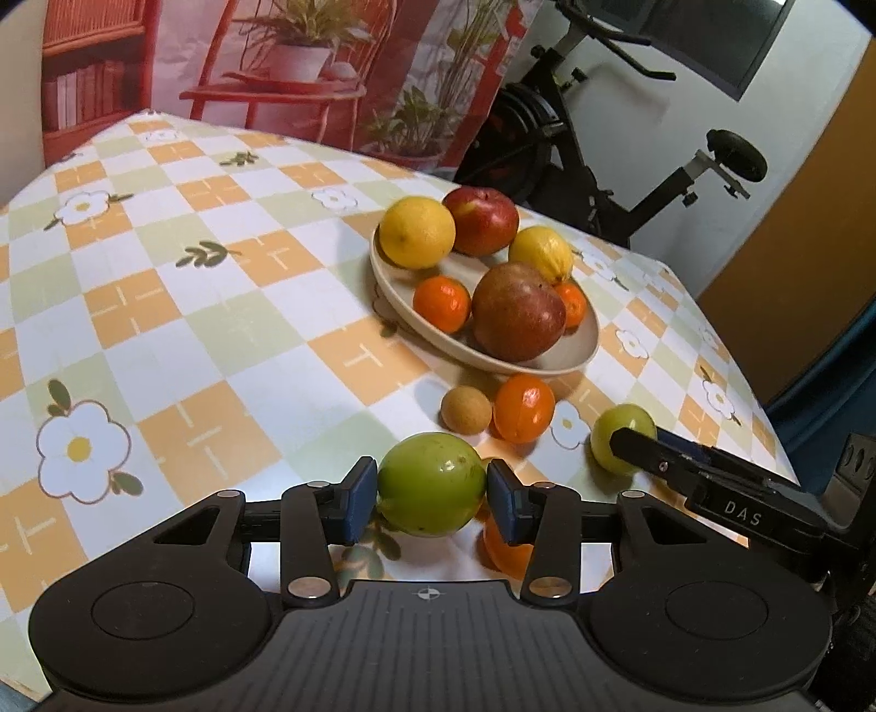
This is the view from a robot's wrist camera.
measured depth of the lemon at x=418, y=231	11 in
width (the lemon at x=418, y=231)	2 in
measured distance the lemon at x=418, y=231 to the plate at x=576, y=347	6 in
